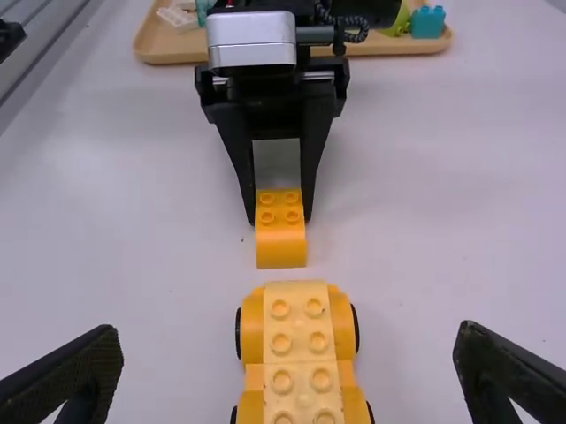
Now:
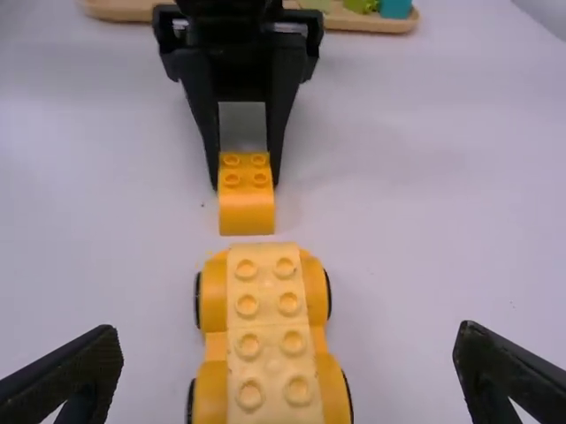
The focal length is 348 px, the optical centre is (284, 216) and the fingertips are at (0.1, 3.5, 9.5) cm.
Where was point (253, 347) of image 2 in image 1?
[285, 382]
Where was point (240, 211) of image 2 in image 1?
[275, 246]
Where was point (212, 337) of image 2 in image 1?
[251, 368]
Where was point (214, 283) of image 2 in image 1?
[252, 320]
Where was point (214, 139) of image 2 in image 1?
[249, 182]
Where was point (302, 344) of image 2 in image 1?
[329, 380]
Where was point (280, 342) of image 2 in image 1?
[310, 378]
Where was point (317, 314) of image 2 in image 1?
[345, 350]
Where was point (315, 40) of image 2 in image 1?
[342, 84]
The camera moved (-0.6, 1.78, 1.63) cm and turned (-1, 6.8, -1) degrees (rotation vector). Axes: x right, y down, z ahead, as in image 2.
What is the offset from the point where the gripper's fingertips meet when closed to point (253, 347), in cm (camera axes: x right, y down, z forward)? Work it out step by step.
Match in image 1: (285, 382)
Lens distortion: small
Without the rotation = (285, 382) rotated by (1, -6.8, 1) degrees = (241, 375)
Shift in y = 375 - 347 = 28 px
Pixels from centre = 375 - 216 = 159 px
Depth = (focal length * move down - pixels from centre * move ahead) / shift = (348 * 1.78 - 159 * 1.63) / 28 = (619.44 - 259.17) / 28 = 360.27 / 28 = 12.9 cm
Right of the camera = (x - centre x) * depth / focal length = (253 - 284) * 12.9 / 348 = -1.1 cm
Down from the camera = (y - centre y) * depth / focal length = (347 - 216) * 12.9 / 348 = 4.9 cm
From the fingertips = (right, down, depth) - fingertips = (-1.1, 4.9, 12.9) - (0.1, 3.5, 9.5) = (-1.2, 1.4, 3.4) cm
Between the fingers? no
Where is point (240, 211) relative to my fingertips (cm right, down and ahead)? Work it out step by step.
Match in image 1: (275, 246)
Lens distortion: small
Without the rotation = (275, 246) rotated by (1, -6.8, 1) degrees = (233, 240)
Shift in y = 240 - 211 = 29 px
Pixels from centre = 240 - 216 = 24 px
Depth = (focal length * move down - pixels from centre * move ahead) / shift = (348 * 1.78 - 24 * 1.63) / 29 = (619.44 - 39.12) / 29 = 580.32 / 29 = 20.0 cm
Right of the camera = (x - centre x) * depth / focal length = (240 - 284) * 20.0 / 348 = -2.5 cm
Down from the camera = (y - centre y) * depth / focal length = (211 - 216) * 20.0 / 348 = -0.3 cm
From the fingertips = (right, down, depth) - fingertips = (-2.5, -0.3, 20.0) - (0.1, 3.5, 9.5) = (-2.6, -3.8, 10.5) cm
Between the fingers? no
